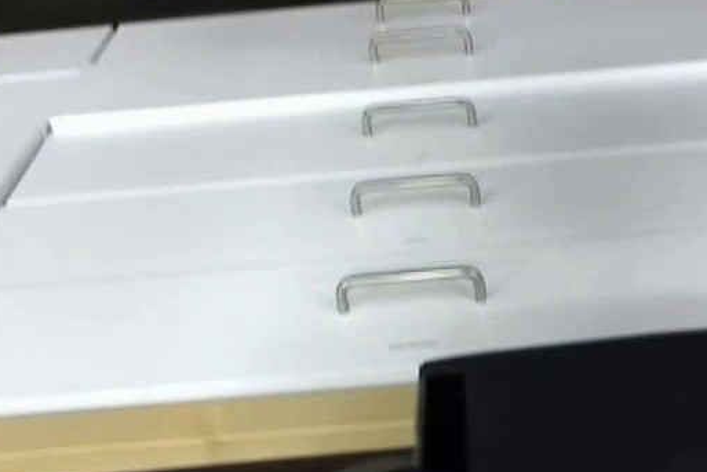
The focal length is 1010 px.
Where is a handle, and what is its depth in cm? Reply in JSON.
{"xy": [401, 37], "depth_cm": 119.0}
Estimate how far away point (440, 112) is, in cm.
102.7
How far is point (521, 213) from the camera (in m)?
0.863
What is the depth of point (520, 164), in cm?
93.1
